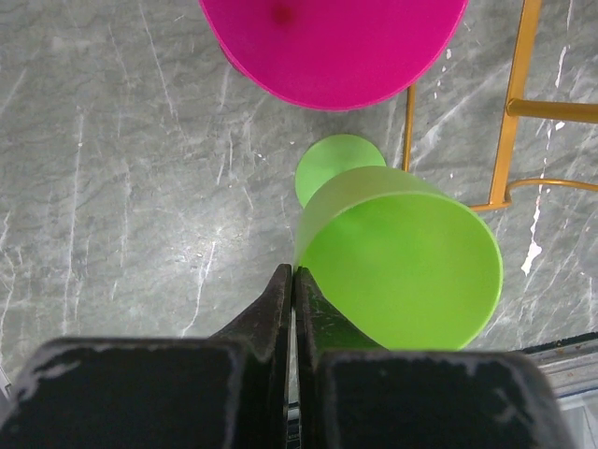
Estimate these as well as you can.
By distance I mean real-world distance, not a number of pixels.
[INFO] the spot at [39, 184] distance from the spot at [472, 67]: 338 mm.
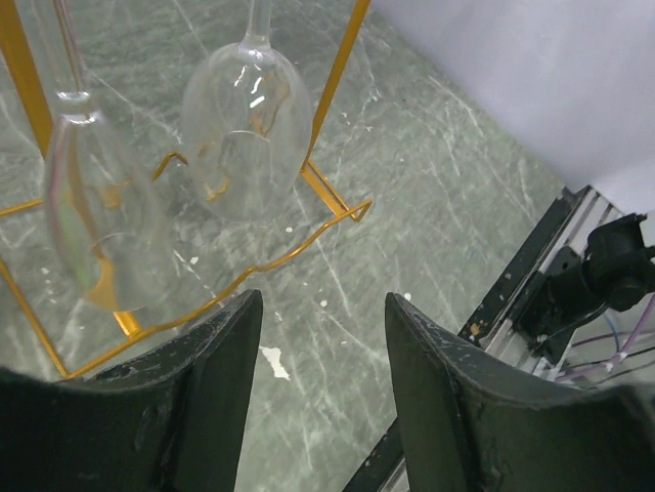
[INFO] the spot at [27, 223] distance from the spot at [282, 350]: 267 mm.
